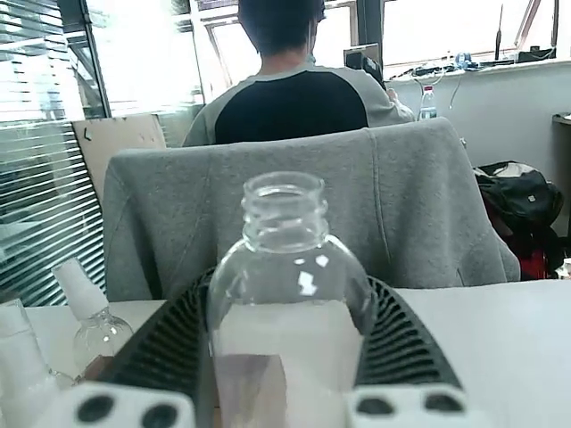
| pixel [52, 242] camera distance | 1201 millimetres |
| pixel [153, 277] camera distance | 608 millimetres |
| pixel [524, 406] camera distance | 348 millimetres |
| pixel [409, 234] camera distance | 553 millimetres |
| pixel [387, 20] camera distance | 2415 millimetres |
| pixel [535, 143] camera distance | 2295 millimetres |
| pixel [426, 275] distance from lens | 567 millimetres |
